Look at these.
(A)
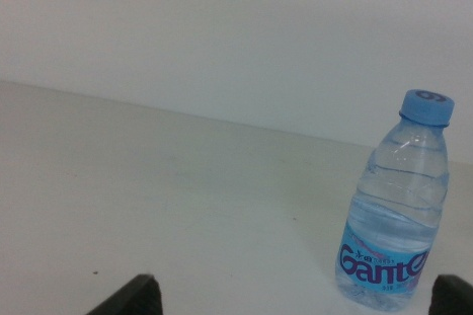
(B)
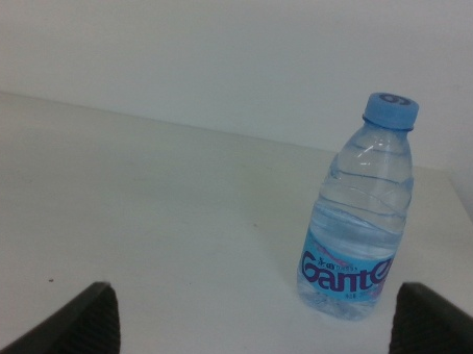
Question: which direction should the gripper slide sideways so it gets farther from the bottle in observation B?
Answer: left

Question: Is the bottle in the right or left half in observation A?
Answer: right

